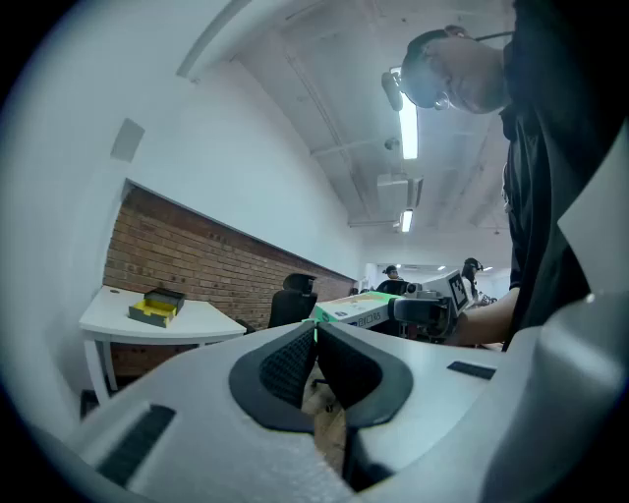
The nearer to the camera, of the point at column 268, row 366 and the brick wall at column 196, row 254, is the point at column 268, row 366.
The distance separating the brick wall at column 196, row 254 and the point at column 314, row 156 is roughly 2.24m.
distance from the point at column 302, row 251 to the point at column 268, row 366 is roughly 2.01m
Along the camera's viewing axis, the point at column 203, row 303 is 1.00m out.
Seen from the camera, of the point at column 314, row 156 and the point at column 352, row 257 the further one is the point at column 352, row 257.
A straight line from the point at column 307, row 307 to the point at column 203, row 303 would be 0.87m long.
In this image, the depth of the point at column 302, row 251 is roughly 2.06m.
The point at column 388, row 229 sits 4.24m from the camera.
